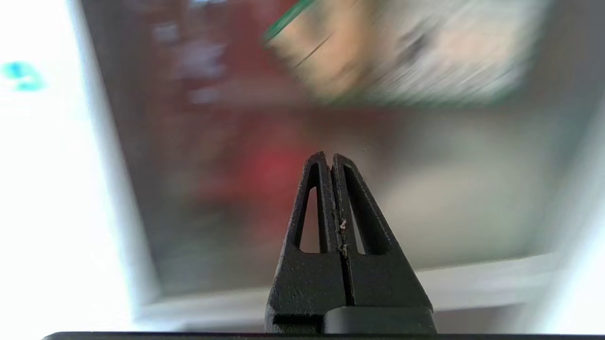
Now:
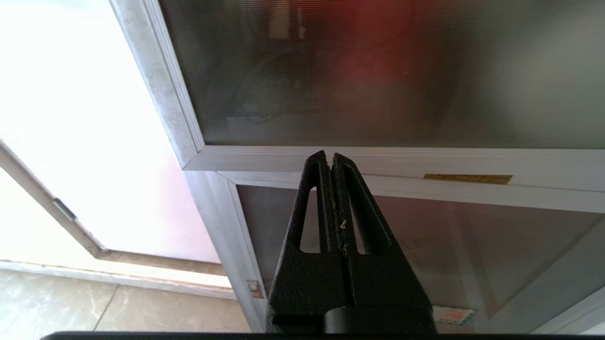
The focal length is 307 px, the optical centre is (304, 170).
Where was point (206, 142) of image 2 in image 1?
[161, 294]
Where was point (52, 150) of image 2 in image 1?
out of view
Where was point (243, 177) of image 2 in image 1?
[193, 319]
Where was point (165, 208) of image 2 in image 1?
out of view
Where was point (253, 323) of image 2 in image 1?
out of view
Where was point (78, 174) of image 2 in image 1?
out of view
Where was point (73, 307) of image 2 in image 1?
out of view
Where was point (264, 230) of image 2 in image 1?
out of view
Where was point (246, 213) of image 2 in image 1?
out of view
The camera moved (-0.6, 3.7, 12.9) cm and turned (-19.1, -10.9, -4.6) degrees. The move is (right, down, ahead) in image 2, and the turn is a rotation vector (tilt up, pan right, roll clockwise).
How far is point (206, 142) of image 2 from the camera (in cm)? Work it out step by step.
Same point in image 1: (161, 294)
Lens distortion: small
Corrected for the turn = (161, 294) rotated by (19.1, 10.9, 4.6) degrees = (230, 173)
Disparity in y = 173 - 142 = 31 px
Pixels from centre = 173 - 170 = 3 px
Depth = (focal length · move down - pixels from centre · move ahead) / disparity = (307 · 3.7 - 3 · 12.9) / 31 = (1135.9 - 38.7) / 31 = 1097.2 / 31 = 35.4 cm
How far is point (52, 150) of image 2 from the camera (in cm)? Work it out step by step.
Same point in image 1: out of view, so can't triangulate
Depth by eye ≈ 74.9 cm
